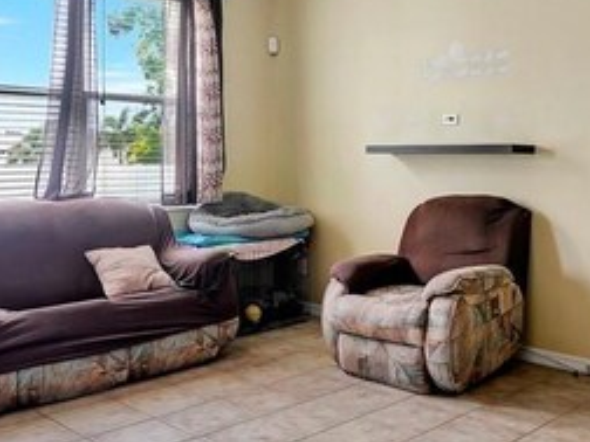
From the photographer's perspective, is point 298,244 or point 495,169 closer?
point 495,169

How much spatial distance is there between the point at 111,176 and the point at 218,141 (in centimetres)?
84

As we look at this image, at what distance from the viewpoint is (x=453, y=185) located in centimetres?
467

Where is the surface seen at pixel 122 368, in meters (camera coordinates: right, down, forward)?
(-0.93, 0.80, 4.03)

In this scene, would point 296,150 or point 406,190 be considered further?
point 296,150

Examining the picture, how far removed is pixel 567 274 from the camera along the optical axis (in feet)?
13.4

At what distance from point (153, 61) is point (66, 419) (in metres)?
2.63

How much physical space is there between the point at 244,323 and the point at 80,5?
2409 millimetres

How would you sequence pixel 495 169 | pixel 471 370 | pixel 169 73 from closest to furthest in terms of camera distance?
pixel 471 370
pixel 495 169
pixel 169 73

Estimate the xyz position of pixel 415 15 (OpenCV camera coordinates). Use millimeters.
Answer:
(840, -1426, 4837)

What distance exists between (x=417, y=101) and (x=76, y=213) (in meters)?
2.36

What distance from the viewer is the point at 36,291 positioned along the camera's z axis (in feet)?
13.8

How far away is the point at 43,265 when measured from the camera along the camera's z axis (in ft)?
14.0

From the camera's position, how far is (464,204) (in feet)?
14.6

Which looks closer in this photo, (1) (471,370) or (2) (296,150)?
(1) (471,370)

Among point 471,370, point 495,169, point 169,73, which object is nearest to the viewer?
point 471,370

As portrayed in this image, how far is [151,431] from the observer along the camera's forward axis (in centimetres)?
339

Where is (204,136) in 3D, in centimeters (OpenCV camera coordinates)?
(-65, -63, 534)

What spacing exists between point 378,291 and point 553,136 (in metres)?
1.39

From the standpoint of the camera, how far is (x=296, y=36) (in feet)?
18.9

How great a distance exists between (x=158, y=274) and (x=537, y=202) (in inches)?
92.4

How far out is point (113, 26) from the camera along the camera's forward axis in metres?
4.98

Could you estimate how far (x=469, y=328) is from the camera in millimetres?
3672
